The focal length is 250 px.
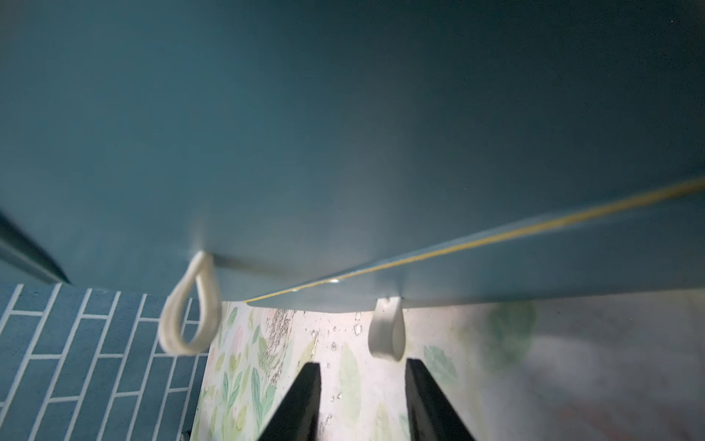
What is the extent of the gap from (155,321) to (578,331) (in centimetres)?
69.5

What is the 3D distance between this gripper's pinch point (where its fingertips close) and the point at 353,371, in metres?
0.087

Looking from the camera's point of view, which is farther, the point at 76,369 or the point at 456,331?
the point at 76,369

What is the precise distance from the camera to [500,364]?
0.341 ft

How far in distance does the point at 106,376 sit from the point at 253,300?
0.580 m

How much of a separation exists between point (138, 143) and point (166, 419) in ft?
2.332

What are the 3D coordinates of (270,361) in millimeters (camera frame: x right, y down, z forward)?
(-93, 141, 276)

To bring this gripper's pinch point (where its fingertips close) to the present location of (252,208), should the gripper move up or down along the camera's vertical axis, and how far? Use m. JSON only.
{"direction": "up", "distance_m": 0.054}

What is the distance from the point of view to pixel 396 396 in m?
0.140

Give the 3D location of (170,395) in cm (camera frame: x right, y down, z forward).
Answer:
(-39.2, 33.6, 52.6)

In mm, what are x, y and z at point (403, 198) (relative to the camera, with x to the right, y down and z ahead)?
(9, -5, 45)

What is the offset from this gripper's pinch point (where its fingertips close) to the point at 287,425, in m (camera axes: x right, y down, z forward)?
(-0.017, -0.004, -0.033)

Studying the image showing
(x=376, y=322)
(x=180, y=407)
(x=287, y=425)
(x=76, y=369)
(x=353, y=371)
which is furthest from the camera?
(x=180, y=407)

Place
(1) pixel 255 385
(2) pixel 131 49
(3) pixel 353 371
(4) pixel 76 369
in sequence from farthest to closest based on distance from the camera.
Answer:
(4) pixel 76 369, (1) pixel 255 385, (3) pixel 353 371, (2) pixel 131 49

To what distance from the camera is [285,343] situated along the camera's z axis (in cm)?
25.7

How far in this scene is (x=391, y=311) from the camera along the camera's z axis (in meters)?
0.111

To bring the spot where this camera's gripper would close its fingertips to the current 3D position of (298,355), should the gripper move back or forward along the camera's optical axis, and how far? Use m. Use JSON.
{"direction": "forward", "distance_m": 0.137}

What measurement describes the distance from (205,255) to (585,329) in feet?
0.407

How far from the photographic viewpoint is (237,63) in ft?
0.101

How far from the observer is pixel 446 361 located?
12.2 cm

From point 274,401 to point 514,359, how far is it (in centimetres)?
23.4

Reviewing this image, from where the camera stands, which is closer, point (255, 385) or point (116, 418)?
point (255, 385)

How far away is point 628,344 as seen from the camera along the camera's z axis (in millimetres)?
78

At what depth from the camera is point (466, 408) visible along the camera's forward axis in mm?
110

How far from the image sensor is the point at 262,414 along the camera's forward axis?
0.849 feet

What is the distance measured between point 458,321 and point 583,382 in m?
0.047

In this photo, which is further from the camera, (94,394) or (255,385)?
(94,394)
